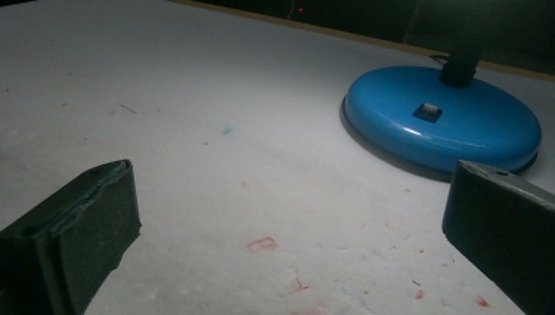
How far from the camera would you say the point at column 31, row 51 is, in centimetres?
33.3 cm

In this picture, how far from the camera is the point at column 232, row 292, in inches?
5.5 in

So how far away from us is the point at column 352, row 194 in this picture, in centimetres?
19.7 cm

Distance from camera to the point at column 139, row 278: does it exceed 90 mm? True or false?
True

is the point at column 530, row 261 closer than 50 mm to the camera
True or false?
False

